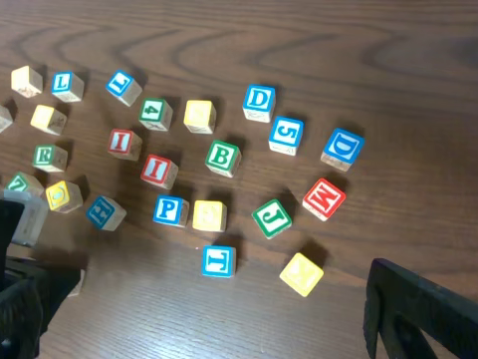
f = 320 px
Please report the distance between the fingertips and the block at pixel (322,200). No need to be exact. Don't use digits.

twenty-five centimetres

How much more must the gripper move forward for its fingers to be level with the yellow cube at pixel (302,274)? No need to be exact. Don't use digits.

seventeen centimetres

To get my fingers lined up with the yellow cube at pixel (302,274), which way and how far do I move sideways? No need to be exact. Don't use digits.

ten centimetres to the right

